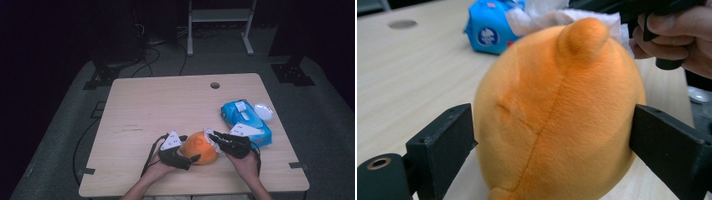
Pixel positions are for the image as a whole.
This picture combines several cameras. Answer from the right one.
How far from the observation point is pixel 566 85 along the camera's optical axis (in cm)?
8.9

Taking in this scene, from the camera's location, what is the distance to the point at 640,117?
0.085 meters

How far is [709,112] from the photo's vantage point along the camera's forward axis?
119.9 cm

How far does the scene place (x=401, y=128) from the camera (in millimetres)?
182

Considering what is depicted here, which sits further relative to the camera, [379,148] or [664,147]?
[379,148]

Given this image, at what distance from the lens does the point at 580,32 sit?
2.99 inches

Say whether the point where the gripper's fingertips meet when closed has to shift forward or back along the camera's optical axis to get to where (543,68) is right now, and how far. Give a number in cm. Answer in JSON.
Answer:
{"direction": "back", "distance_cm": 2.4}

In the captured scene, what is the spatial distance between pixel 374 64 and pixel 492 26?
0.580 feet

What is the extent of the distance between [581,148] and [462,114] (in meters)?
0.054

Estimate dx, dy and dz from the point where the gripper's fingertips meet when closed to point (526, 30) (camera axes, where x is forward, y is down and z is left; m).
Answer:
(0.011, -0.055, 0.015)

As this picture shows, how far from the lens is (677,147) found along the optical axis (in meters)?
0.066

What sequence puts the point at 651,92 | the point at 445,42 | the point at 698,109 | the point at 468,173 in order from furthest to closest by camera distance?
the point at 698,109
the point at 445,42
the point at 651,92
the point at 468,173

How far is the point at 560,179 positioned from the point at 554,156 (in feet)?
0.033

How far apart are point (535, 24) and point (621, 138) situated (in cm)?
8.7

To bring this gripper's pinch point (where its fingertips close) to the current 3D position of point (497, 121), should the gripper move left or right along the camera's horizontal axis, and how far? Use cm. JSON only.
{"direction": "left", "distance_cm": 2.7}

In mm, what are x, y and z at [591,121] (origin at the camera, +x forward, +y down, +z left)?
(79, 10, -24)

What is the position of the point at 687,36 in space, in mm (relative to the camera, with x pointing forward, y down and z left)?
(152, -54, -129)

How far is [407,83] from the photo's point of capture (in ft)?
0.765

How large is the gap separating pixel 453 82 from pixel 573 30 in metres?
0.207

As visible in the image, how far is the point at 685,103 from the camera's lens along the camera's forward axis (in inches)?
9.84

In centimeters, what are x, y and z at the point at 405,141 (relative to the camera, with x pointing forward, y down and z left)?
(17.1, 4.0, 12.3)

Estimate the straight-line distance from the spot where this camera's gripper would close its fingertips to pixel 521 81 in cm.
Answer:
3.3

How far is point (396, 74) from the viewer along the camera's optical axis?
247 millimetres

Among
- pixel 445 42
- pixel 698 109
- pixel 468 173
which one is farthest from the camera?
pixel 698 109

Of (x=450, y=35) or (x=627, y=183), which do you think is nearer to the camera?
(x=627, y=183)

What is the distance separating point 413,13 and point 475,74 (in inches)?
11.54

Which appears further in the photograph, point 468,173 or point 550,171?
point 468,173
